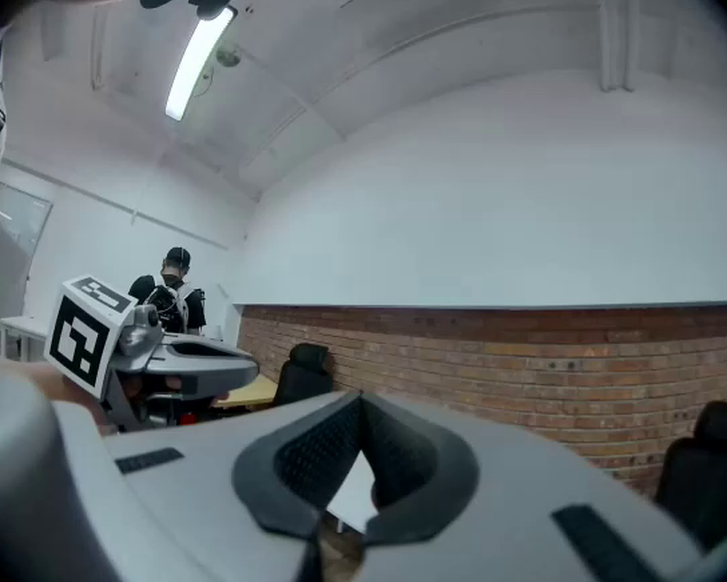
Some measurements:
Input: Please report the distance between the lens and the spot at pixel <354, 333>. Give it in metres.
Output: 1.2
Input: distance from camera to the spot at pixel <246, 320>? Give it in metres.
Output: 2.2
Input: Does the camera see the spot at pixel <475, 296> at a greater distance than the spot at pixel <401, 274>? Answer yes or no.
Output: No
Input: How far away does the spot at pixel <501, 159> sit from the point where this was shot? Give it in metres.
Output: 0.8
Input: Kindly provide the distance between the spot at pixel <354, 333> and the spot at pixel <238, 304>. Give it in metres.
Output: 1.8
Input: How far is the spot at pixel <322, 212> from where the picture was taken? Give it in metres.
Output: 1.5
Input: Find the real distance, not the image one, between the spot at pixel <322, 212> and the spot at pixel <246, 320>. Give it in metres.
Output: 1.6
